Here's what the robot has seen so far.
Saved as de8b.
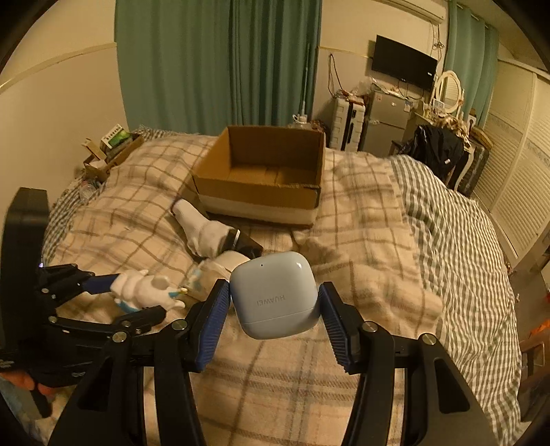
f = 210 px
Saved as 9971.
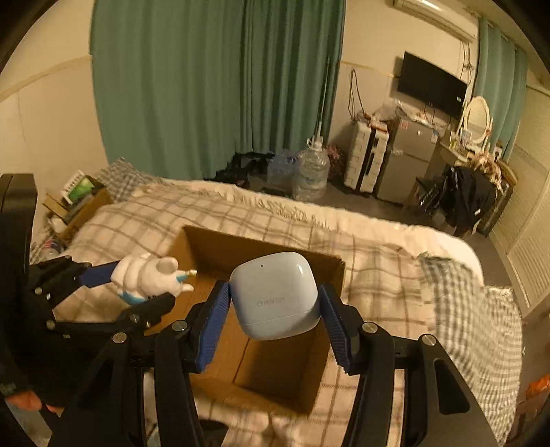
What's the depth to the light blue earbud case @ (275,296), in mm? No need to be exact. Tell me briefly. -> About 104 mm.
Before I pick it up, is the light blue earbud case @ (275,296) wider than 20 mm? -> yes
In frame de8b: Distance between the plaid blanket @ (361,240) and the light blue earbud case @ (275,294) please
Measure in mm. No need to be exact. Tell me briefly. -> roughly 244 mm
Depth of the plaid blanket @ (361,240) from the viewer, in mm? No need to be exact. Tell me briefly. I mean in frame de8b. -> Approximately 308 mm.
